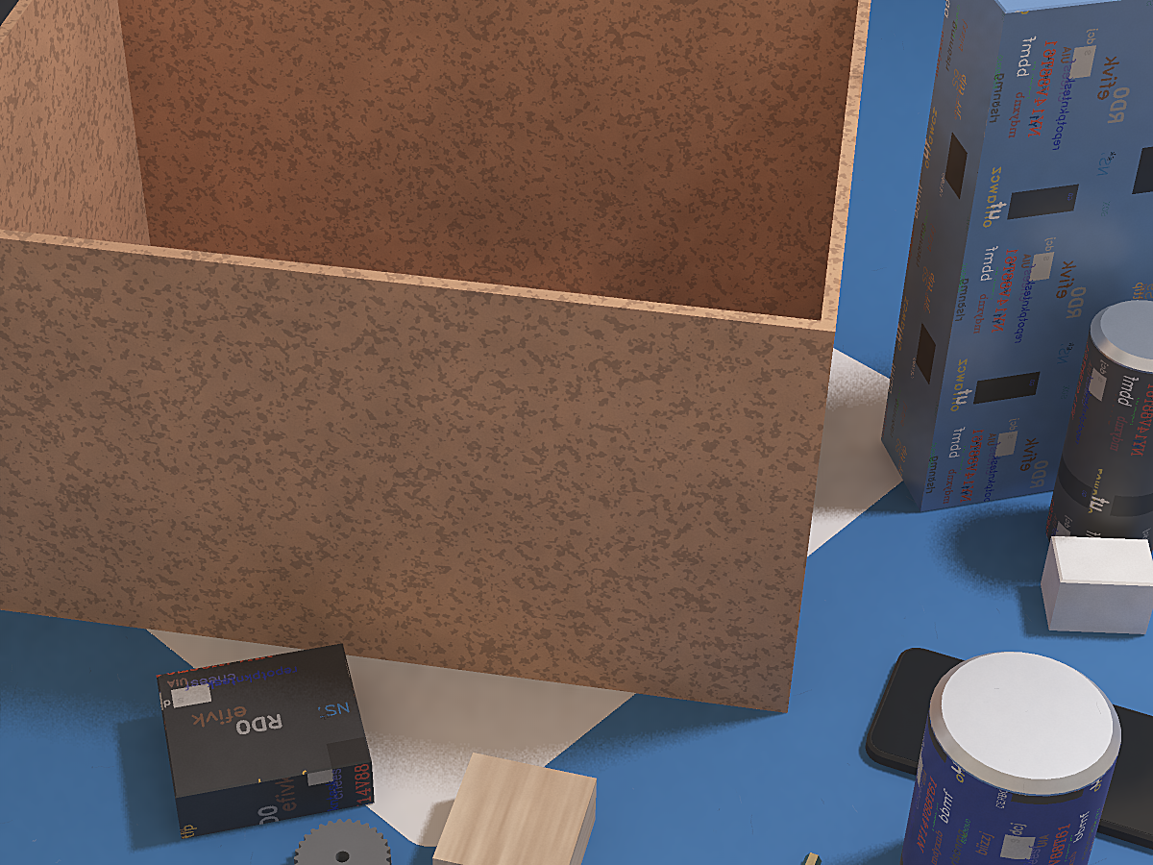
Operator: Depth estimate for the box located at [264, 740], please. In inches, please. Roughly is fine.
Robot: 36
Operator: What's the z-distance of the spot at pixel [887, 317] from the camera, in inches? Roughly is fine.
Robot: 47
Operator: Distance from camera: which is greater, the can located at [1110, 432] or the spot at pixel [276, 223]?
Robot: spot at pixel [276, 223]
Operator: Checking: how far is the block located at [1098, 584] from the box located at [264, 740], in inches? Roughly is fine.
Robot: 15
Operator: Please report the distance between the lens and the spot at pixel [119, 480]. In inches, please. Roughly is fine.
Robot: 37
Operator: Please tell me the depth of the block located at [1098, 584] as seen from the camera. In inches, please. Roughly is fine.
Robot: 39
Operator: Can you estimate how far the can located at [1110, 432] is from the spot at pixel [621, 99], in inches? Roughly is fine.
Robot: 12
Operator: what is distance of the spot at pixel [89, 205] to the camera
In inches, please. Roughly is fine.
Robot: 44
